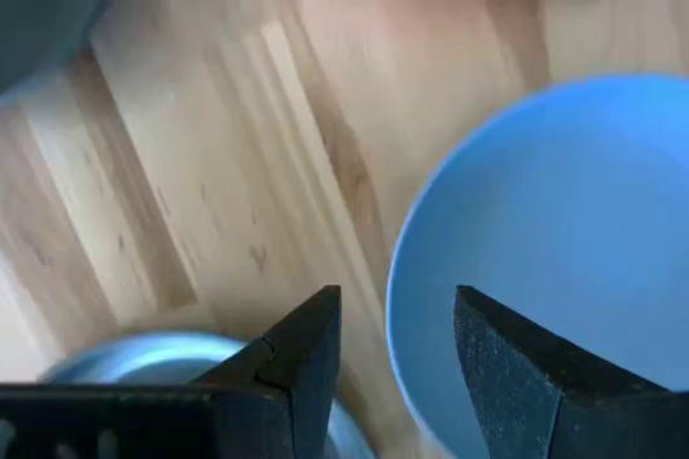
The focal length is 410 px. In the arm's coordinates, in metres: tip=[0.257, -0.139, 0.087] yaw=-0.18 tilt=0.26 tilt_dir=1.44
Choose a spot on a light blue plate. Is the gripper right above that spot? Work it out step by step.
Light blue plate: at (590, 212)
Going straight down, the gripper lands at: (391, 262)
Error right in the image ≈ 0.102 m
Error up in the image ≈ 0.021 m
Image right, in the arm's axes = (cos(yaw), sin(yaw)) = (cos(-0.18), sin(-0.18)) = (0.984, -0.179)
Image up, in the arm's axes = (-sin(yaw), cos(yaw)) = (0.179, 0.984)
Move = error right × image right + error up × image up = 0.102 × (0.984, -0.179) + 0.021 × (0.179, 0.984) = (0.104, 0.002) m
Goal = tip + move = (0.257, -0.139) + (0.104, 0.002) = (0.361, -0.137) m
Length of the move = √(0.104² + 0.002²) = 0.104 m
Lined up (within 0.02 m)? 0.104 ≥ 0.02, so no
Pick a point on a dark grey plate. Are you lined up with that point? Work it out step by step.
Dark grey plate: at (18, 36)
Going straight down, the gripper lands at: (391, 262)
Error right in the image ≈ -0.165 m
Error up in the image ≈ 0.100 m
Image right, in the arm's axes = (cos(yaw), sin(yaw)) = (cos(-0.18), sin(-0.18)) = (0.984, -0.179)
Image up, in the arm's axes = (-sin(yaw), cos(yaw)) = (0.179, 0.984)
Move = error right × image right + error up × image up = -0.165 × (0.984, -0.179) + 0.100 × (0.179, 0.984) = (-0.144, 0.128) m
Goal = tip + move = (0.257, -0.139) + (-0.144, 0.128) = (0.113, -0.011) m
Length of the move = √((-0.144)² + 0.128²) = 0.193 m
Lined up (within 0.02 m)? 0.193 ≥ 0.02, so no
